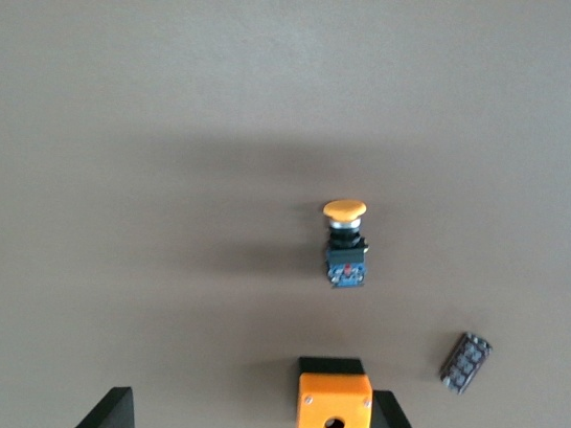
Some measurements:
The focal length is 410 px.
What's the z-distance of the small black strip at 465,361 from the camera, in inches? 17.1 in
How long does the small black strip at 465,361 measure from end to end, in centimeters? 6.4 cm
